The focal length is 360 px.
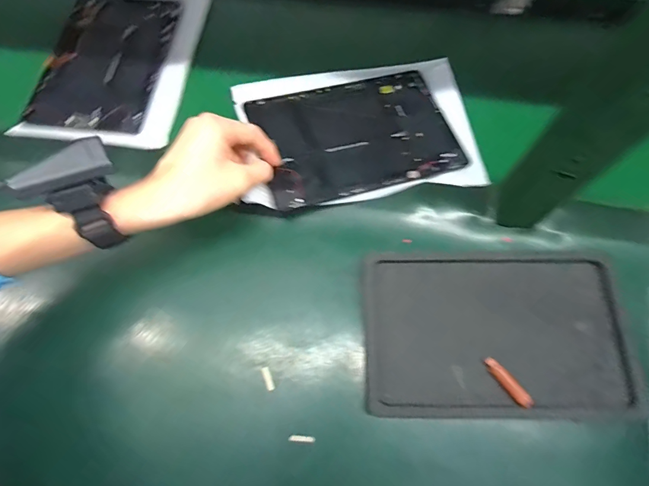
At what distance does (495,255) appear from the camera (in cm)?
37.7

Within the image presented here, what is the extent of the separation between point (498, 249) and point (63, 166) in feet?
1.306

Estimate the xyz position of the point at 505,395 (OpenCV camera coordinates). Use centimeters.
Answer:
(16.7, 14.1, 33.4)

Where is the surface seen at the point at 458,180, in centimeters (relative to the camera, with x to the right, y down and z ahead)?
(15.4, -7.2, 41.7)

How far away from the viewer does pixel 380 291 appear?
1.216 feet

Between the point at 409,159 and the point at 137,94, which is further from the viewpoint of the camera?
the point at 137,94

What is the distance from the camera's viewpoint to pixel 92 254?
16.56 inches

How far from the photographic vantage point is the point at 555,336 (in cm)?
35.4

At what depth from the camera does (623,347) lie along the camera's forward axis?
0.346m

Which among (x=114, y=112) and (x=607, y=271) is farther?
(x=114, y=112)

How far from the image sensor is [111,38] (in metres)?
0.518

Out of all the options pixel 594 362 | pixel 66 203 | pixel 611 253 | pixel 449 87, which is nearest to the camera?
pixel 66 203

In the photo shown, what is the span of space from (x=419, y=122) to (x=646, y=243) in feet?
0.910

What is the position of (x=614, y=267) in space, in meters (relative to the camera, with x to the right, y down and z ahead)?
(0.300, 0.025, 0.377)

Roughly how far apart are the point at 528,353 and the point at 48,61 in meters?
0.701

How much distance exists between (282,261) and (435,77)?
0.307m

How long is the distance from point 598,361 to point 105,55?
2.287 ft

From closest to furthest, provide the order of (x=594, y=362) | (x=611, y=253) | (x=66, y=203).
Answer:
(x=66, y=203) → (x=594, y=362) → (x=611, y=253)

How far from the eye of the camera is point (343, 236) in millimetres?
410

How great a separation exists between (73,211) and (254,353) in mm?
228

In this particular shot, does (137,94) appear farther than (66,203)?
Yes

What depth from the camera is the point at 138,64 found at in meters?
0.503

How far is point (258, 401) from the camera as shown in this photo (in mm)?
392
